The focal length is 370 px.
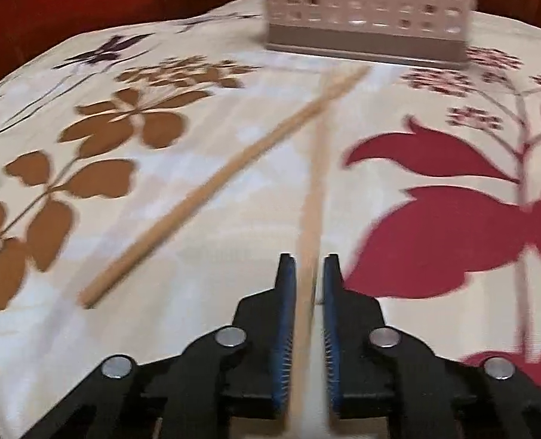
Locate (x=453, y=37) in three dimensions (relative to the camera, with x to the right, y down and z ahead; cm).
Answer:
(14.0, -13.8, 23.3)

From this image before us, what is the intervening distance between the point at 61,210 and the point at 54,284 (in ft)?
0.176

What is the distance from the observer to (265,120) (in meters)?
0.218

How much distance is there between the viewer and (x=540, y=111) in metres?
0.194

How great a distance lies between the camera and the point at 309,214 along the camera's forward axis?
15.7 cm

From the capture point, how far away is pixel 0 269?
15.4cm

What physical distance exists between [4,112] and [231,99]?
0.918ft

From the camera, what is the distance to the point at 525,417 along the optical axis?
0.055 m

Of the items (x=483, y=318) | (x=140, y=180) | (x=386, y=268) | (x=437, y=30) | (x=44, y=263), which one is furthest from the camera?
(x=437, y=30)

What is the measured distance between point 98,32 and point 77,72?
212mm

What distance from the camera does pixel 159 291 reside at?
138 millimetres

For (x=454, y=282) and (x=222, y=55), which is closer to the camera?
(x=454, y=282)

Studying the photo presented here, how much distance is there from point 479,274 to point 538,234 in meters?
0.039

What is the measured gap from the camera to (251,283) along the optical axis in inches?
5.35

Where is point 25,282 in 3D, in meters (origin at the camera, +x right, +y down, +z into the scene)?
(-0.119, 0.034, 0.148)

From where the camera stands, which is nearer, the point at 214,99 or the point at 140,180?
the point at 140,180

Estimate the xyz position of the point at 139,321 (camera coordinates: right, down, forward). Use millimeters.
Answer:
(-49, 39, 129)

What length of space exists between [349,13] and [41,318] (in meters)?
0.286

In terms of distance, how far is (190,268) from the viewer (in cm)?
14.5

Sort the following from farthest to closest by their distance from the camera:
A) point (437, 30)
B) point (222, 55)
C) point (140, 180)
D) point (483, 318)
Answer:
point (222, 55)
point (437, 30)
point (140, 180)
point (483, 318)

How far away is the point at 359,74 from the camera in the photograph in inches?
9.82

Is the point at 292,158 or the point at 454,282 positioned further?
the point at 292,158

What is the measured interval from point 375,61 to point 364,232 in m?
0.187
